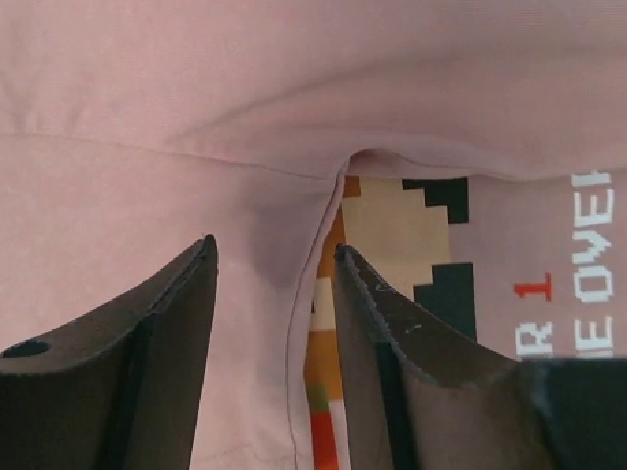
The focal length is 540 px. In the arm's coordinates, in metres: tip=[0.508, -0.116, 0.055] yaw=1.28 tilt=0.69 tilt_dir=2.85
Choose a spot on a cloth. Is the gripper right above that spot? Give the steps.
Cloth: pixel (71, 119)
Going straight down, the gripper lands at: (279, 228)
Offset right in the image ≈ -0.070 m
Offset up in the image ≈ 0.034 m
Image right, in the arm's axes = (cos(yaw), sin(yaw)) = (cos(1.28), sin(1.28)) = (0.287, 0.958)
Image up, in the arm's axes = (-sin(yaw), cos(yaw)) = (-0.958, 0.287)
Move = offset right × image right + offset up × image up = -0.070 × (0.287, 0.958) + 0.034 × (-0.958, 0.287) = (-0.053, -0.057) m
Goal = tip + move = (0.508, -0.116) + (-0.053, -0.057) = (0.455, -0.173) m
Distance to move = √((-0.053)² + (-0.057)²) = 0.078 m
Lined up (within 0.02 m)? 0.078 ≥ 0.02, so no
